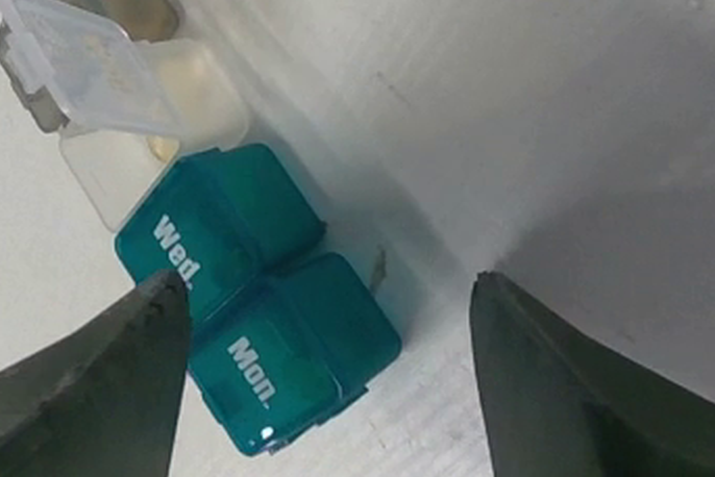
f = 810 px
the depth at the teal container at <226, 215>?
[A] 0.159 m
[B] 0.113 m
[A]
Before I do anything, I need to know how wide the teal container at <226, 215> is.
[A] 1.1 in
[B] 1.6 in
[A]
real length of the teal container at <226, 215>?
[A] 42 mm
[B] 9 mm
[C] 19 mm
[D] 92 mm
[A]
